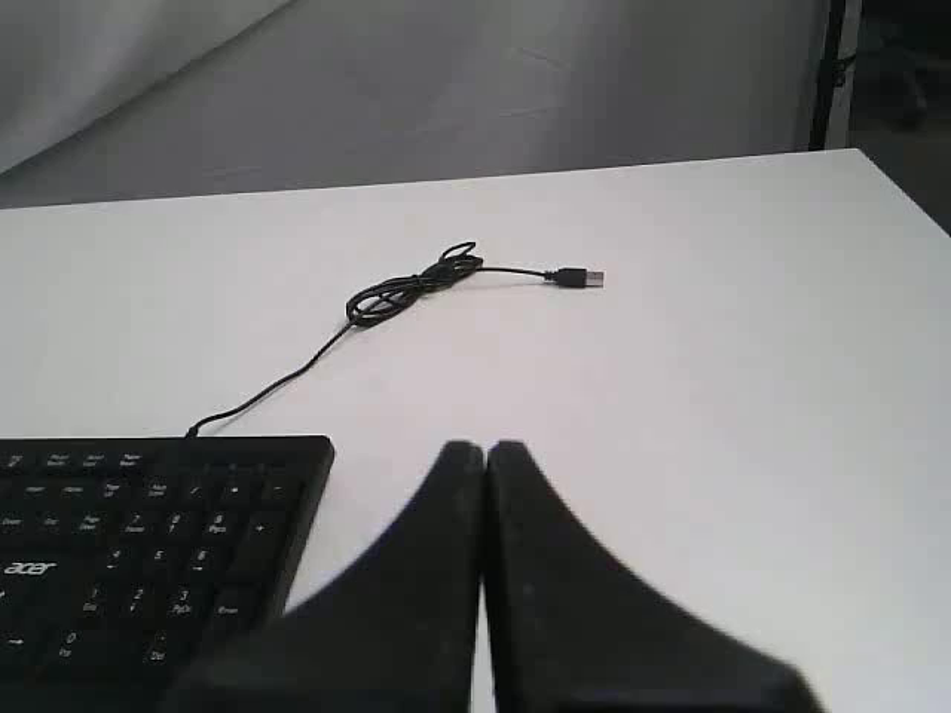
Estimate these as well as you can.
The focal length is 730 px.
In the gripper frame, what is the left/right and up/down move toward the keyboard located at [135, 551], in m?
left by 0.136m, then down by 0.115m
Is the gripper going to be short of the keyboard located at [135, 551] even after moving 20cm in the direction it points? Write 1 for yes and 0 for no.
0
